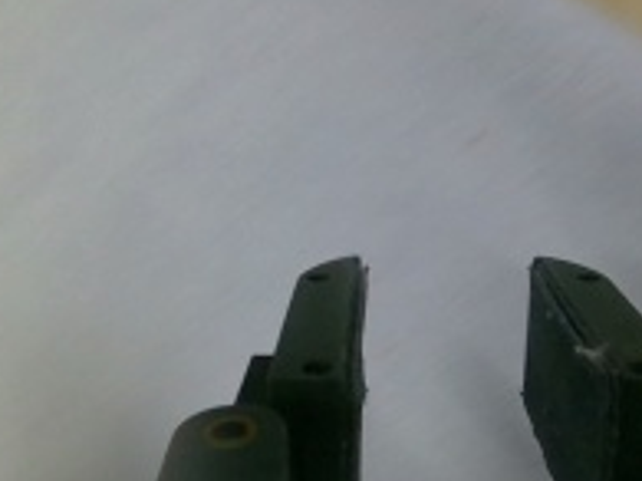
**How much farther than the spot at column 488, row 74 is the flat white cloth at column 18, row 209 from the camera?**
about 0.03 meters

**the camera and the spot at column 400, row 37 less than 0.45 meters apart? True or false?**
true

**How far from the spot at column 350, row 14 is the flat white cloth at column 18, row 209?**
about 0.12 meters

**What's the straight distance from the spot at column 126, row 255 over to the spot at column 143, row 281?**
about 0.01 meters

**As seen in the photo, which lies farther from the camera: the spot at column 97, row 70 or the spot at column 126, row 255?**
the spot at column 97, row 70

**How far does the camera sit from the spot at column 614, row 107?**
about 0.17 meters

